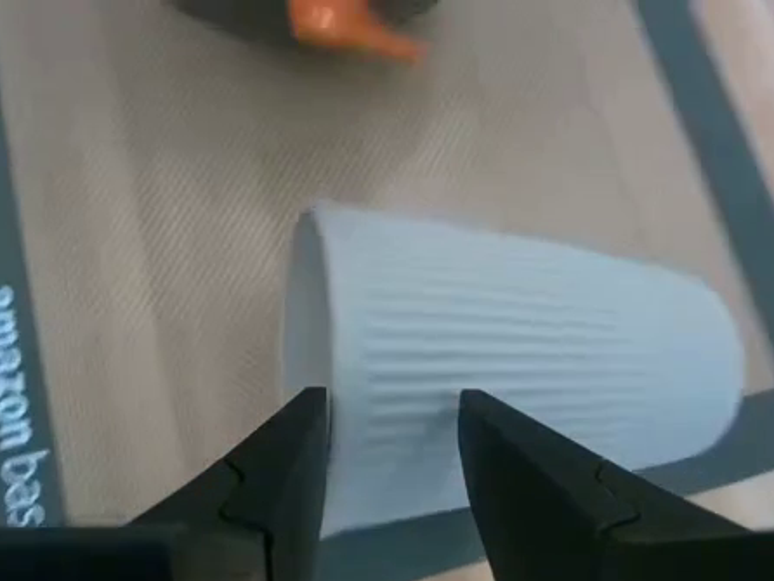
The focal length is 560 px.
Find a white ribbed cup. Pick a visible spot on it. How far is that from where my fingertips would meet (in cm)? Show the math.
Where the fingertips would meet: at (397, 412), depth ≈ 10.9 cm
White ribbed cup: at (438, 309), depth ≈ 11.9 cm
Forward = object depth − fingertip depth = 11.9 − 10.9 = 1.0 cm
Right of the fingertips ≈ 1.0 cm
Down from the fingertips ≈ -2.0 cm
Distance = √(forward² + right² + down²) = √(1.0² + 1.0² + (-2.0)²) = 2.4 cm
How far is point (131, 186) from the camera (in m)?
0.191
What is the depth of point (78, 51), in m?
0.200
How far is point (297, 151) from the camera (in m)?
0.198
